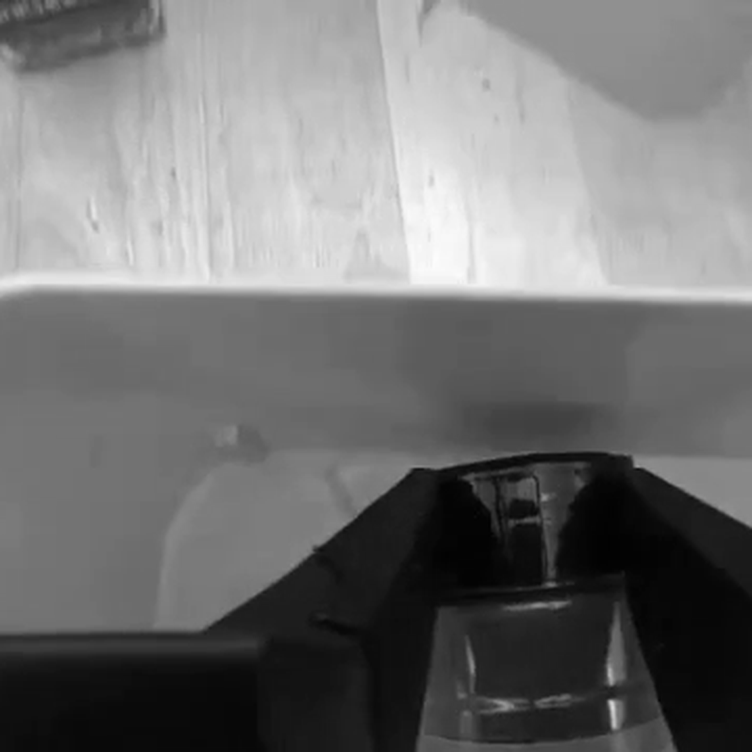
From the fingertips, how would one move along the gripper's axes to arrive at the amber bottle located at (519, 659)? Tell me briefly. 0.3 cm left, 0.8 cm down and 2.8 cm back, gripper frame.
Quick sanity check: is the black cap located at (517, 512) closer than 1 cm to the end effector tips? No
